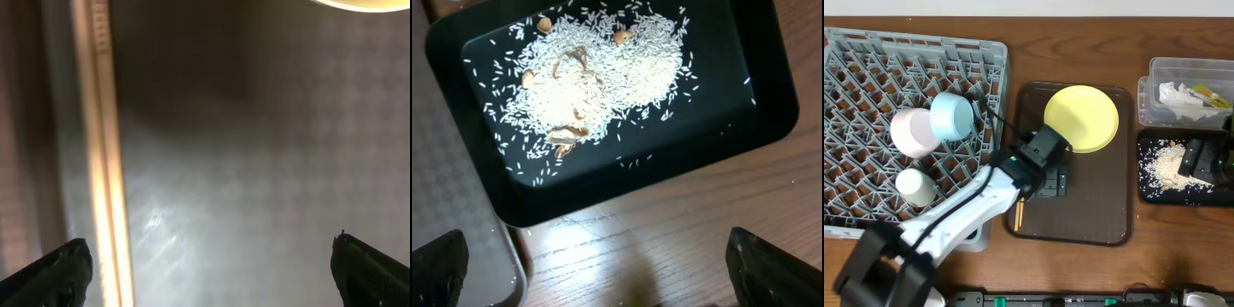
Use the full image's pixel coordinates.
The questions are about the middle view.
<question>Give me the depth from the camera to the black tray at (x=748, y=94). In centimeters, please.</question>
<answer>Its depth is about 27.3 centimeters.</answer>
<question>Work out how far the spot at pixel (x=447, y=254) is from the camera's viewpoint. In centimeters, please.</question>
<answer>Its depth is about 8.1 centimeters.</answer>
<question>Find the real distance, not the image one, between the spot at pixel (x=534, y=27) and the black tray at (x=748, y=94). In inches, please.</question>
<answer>My estimate is 8.2 inches.</answer>
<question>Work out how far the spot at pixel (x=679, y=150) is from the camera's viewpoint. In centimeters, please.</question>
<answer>Estimated at 27.6 centimeters.</answer>
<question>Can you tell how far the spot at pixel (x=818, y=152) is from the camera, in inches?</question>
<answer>11.5 inches or so.</answer>
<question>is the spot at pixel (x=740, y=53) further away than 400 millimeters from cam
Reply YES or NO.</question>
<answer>NO</answer>
